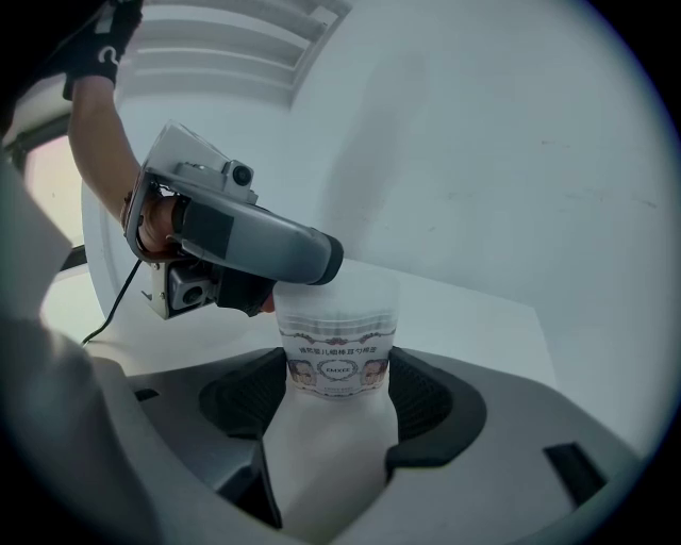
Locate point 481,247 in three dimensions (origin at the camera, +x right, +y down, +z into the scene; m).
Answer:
(0.305, -0.048, 0.280)

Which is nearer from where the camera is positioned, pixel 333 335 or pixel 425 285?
pixel 333 335

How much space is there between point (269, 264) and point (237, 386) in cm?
5.1

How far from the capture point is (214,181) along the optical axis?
0.307 feet

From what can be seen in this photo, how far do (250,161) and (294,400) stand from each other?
969 millimetres

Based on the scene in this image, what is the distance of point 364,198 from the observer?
0.488 m

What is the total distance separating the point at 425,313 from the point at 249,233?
0.770 feet

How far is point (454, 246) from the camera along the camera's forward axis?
1.065 ft

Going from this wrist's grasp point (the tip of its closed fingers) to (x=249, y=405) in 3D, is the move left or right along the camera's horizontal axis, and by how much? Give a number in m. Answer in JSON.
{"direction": "left", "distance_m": 0.032}

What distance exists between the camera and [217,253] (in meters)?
0.061

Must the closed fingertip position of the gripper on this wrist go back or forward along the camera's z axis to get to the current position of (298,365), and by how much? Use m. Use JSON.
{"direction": "back", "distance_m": 0.022}

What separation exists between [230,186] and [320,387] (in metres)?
0.163

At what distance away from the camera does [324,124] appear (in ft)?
1.775

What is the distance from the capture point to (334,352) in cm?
7.8

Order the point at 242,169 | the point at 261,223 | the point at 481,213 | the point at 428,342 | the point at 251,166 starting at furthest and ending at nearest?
the point at 251,166 > the point at 481,213 > the point at 428,342 > the point at 242,169 > the point at 261,223

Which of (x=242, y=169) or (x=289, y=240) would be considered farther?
(x=242, y=169)

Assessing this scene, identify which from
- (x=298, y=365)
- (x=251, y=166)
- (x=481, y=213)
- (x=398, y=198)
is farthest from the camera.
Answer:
(x=251, y=166)

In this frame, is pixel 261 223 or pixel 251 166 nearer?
pixel 261 223

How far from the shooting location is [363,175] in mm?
470

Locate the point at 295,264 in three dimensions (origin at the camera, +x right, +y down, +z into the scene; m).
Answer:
(-0.018, -0.002, 0.065)

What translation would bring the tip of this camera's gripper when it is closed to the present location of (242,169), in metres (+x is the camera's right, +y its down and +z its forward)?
(-0.076, -0.138, 0.005)

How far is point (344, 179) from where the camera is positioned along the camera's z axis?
0.532 metres

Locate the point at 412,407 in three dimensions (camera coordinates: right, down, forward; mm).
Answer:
(35, 67, 60)

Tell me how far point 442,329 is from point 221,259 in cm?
22.9

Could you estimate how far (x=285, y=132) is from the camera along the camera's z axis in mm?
736

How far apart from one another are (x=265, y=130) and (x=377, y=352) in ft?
3.547

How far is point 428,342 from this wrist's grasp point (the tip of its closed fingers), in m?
0.124
